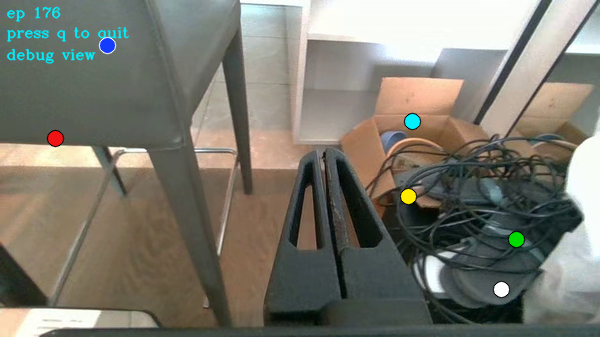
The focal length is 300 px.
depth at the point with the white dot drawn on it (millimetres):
451
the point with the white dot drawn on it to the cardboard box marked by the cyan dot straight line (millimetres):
579
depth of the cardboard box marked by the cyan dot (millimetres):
926
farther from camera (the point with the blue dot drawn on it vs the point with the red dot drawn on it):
point with the red dot drawn on it
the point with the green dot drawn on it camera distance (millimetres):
496
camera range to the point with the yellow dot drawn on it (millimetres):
630
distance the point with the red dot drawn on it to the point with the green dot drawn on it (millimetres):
644
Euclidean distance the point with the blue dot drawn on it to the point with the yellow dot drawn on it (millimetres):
566
